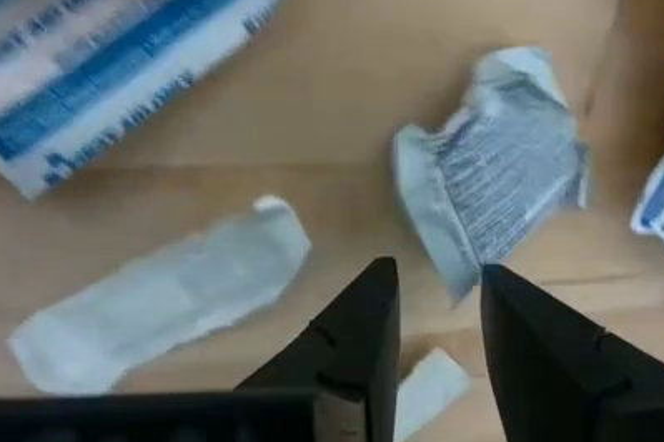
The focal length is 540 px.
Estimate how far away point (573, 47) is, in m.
0.108
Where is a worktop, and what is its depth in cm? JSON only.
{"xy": [358, 103], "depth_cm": 10.1}
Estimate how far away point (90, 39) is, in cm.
8.0
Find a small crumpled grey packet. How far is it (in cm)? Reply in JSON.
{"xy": [495, 173], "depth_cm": 11.1}
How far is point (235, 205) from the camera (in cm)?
10.3
